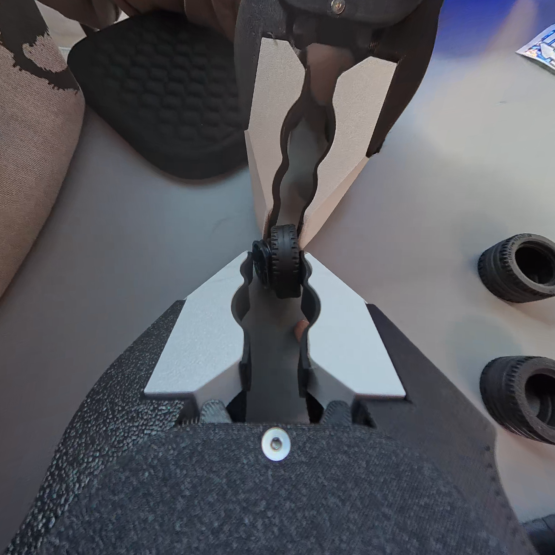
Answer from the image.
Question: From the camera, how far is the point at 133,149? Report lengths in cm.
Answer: 19.2 cm

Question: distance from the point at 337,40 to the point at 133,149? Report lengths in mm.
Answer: 164 mm

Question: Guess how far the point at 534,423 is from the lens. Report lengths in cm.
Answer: 12.1 cm

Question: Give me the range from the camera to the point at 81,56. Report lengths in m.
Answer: 0.198 m

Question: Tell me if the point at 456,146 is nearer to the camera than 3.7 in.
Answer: no

